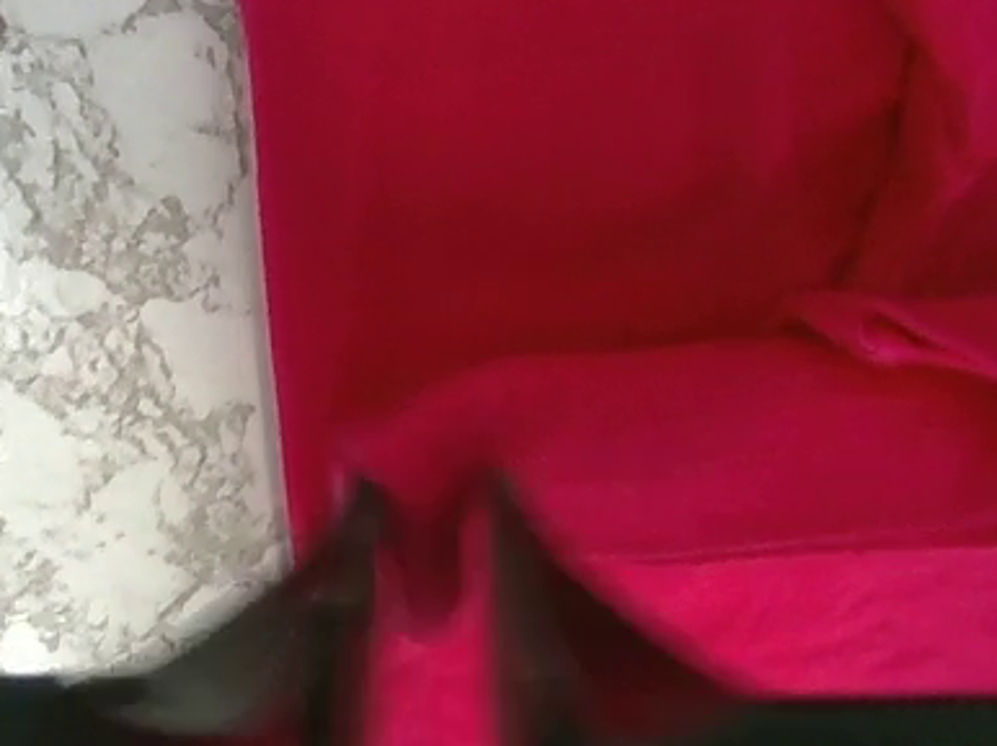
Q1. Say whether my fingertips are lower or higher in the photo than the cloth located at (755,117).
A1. lower

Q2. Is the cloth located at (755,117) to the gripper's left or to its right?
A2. right

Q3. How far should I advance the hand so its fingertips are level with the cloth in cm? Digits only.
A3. 6.8

